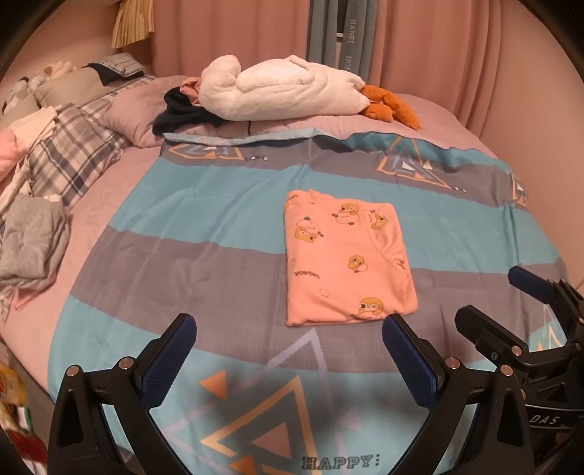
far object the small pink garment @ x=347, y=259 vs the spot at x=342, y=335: The small pink garment @ x=347, y=259.
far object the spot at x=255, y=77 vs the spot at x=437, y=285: The spot at x=255, y=77.
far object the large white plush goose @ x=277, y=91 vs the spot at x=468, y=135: The spot at x=468, y=135.
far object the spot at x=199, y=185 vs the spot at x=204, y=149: The spot at x=204, y=149.
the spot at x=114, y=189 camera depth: 471 mm.
